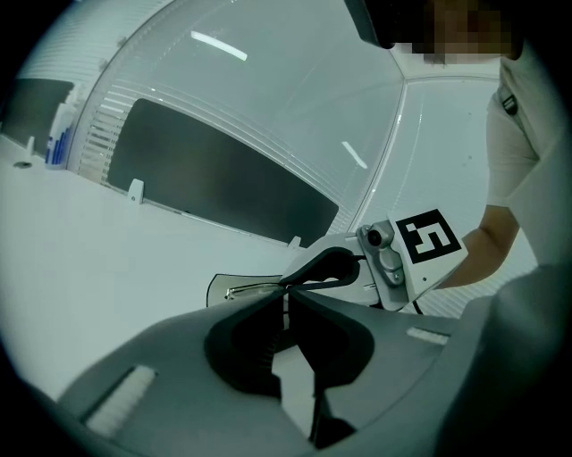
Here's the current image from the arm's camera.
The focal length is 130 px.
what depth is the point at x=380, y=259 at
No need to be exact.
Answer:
12 cm
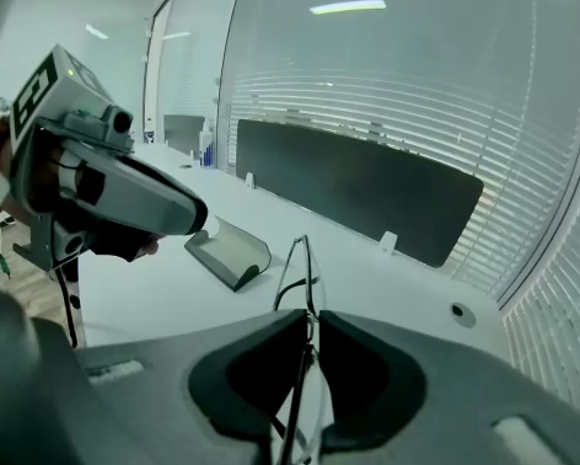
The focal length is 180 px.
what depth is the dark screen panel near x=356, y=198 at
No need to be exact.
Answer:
47 cm
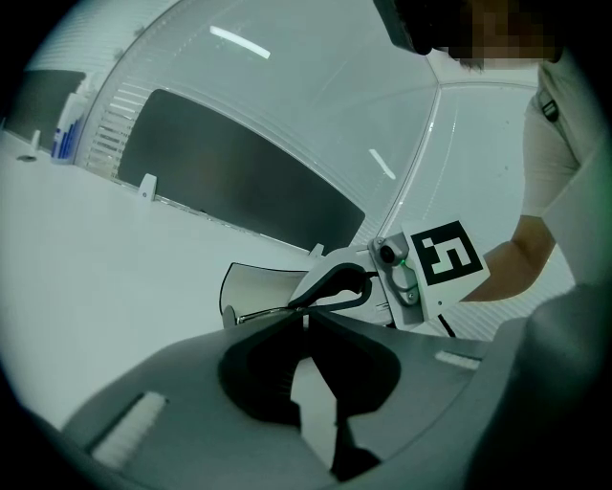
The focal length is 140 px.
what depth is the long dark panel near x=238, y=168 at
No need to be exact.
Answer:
33 cm
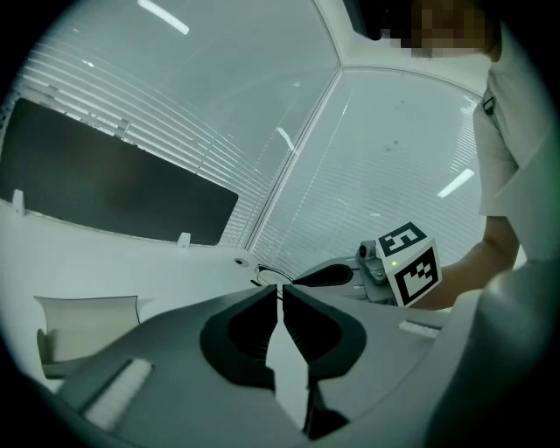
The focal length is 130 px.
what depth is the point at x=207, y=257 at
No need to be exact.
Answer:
45 cm
